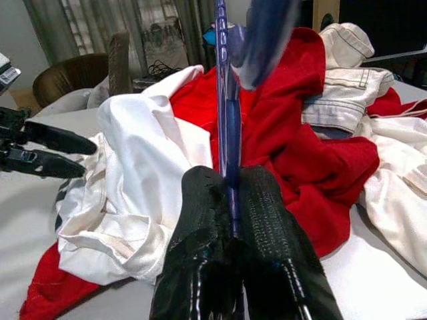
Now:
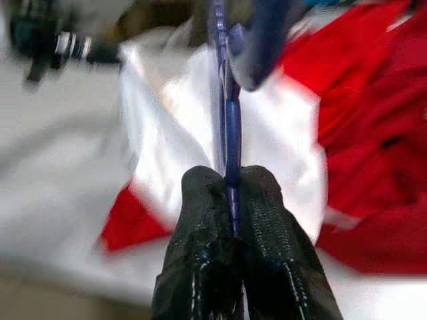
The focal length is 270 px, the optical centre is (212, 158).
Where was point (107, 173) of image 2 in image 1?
[27, 244]
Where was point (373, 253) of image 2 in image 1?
hidden
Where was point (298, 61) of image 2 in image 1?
[195, 99]
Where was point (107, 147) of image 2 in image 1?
[26, 217]
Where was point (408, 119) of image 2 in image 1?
[285, 130]
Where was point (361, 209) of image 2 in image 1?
hidden
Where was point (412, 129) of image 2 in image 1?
[291, 138]
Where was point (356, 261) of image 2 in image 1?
hidden
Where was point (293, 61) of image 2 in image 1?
[191, 100]
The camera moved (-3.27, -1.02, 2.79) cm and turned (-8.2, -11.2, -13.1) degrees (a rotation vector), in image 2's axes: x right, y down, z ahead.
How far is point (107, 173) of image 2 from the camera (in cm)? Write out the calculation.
Same point in image 1: (27, 244)
Lens distortion: small
Without the rotation = (27, 244) rotated by (8.2, 11.2, 13.1) degrees = (91, 164)
Shift in x = 91 - 107 = -16 px
Pixels from centre = 91 - 212 = -121 px
Depth = (focal length · move right - pixels from centre · move ahead) / shift = (270 · (-3.27) - (-121) · 2.79) / (-16) = (-882.9 - (-337.59)) / (-16) = -545.31 / (-16) = 34.1 cm
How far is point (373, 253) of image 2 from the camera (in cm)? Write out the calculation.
Same point in image 1: hidden, so can't triangulate
Depth by eye ≈ 20.7 cm
